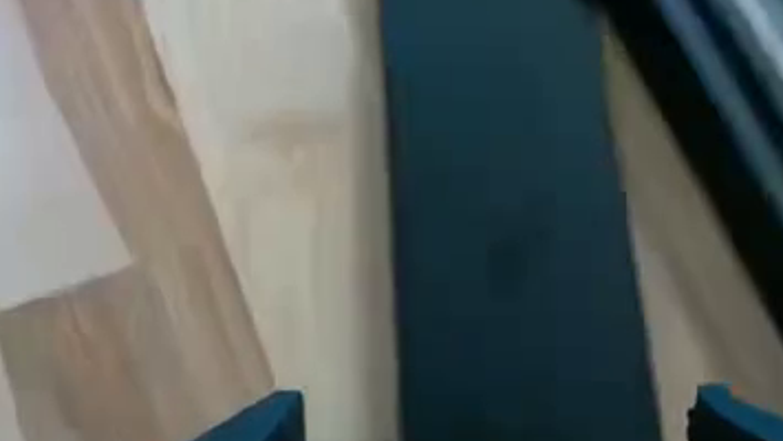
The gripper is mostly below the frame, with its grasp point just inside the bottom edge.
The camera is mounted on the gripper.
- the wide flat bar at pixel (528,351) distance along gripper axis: 2.9 centimeters.
